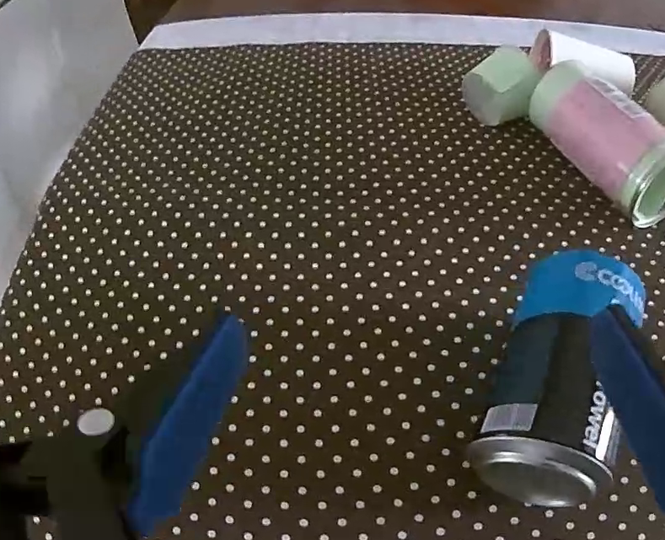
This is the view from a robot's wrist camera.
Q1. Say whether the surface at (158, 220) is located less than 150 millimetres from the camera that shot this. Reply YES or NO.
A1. NO

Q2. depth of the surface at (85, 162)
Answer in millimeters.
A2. 394 millimetres

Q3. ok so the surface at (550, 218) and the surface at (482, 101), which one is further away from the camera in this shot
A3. the surface at (482, 101)

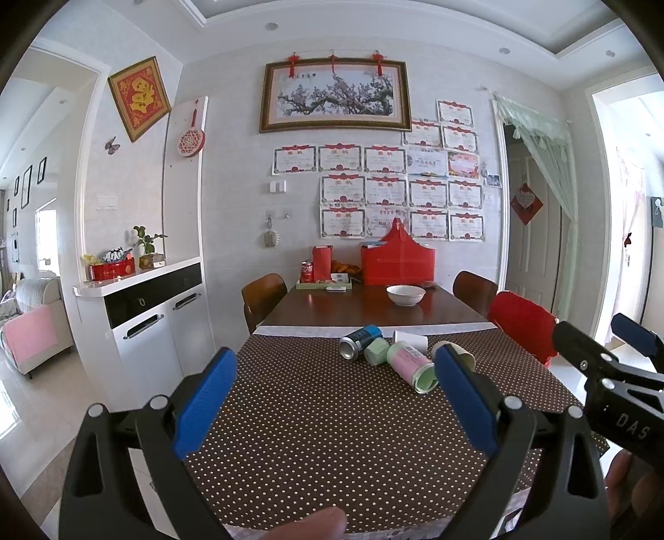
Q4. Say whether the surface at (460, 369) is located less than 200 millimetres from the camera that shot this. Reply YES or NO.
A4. YES

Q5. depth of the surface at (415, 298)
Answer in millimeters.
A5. 1023 millimetres

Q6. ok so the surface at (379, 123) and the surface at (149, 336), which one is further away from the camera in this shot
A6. the surface at (379, 123)

